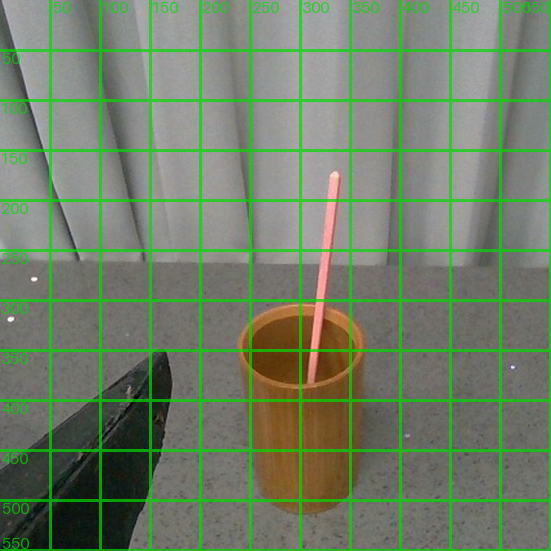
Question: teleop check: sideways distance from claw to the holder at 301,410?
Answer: 0.025 metres left

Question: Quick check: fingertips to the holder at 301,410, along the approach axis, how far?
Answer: 0.146 metres

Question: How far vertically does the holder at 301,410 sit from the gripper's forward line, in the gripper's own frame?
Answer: 0.173 metres down

